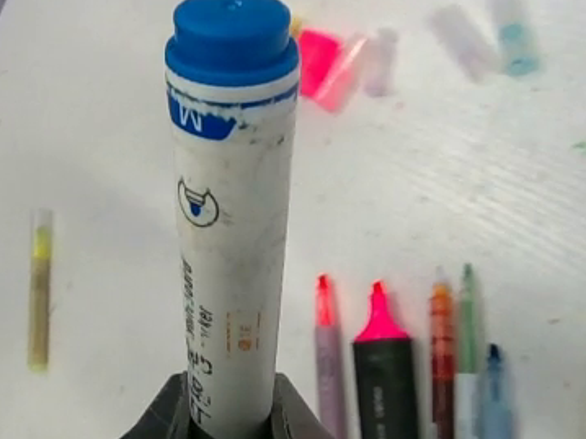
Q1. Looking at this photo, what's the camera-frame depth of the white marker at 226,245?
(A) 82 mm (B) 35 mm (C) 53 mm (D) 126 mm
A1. (A) 82 mm

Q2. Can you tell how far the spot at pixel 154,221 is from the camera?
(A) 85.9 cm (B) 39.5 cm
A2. (B) 39.5 cm

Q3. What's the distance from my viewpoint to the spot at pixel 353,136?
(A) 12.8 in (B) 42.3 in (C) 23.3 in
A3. (A) 12.8 in

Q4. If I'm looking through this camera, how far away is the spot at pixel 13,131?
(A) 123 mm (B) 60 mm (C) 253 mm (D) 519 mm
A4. (D) 519 mm

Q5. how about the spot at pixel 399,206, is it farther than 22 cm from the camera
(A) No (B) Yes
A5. (B) Yes

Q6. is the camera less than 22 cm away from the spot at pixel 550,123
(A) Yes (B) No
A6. (B) No

